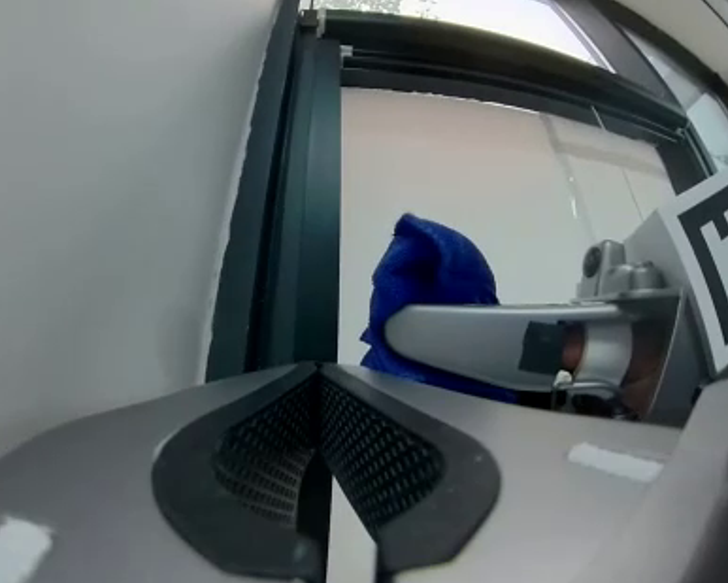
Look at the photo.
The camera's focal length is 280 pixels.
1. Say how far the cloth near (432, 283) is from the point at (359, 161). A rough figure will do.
275 mm
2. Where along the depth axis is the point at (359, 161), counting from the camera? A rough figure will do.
350 mm
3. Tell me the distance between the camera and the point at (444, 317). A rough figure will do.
124 mm
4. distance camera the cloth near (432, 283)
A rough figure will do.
134 mm
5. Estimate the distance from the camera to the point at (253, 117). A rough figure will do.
233 mm
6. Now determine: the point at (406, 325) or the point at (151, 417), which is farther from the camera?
the point at (406, 325)
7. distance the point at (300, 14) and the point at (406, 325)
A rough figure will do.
453 mm
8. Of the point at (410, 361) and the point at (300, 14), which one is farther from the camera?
the point at (300, 14)
